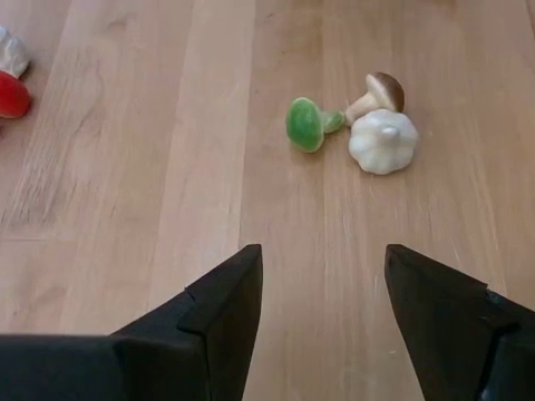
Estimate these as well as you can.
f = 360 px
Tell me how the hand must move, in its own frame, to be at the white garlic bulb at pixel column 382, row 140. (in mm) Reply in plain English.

The hand-frame displacement from the fingertips to the white garlic bulb at pixel column 382, row 140 is 37 millimeters right, 22 millimeters up and 94 millimeters forward.

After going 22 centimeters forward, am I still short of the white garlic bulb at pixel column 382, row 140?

no

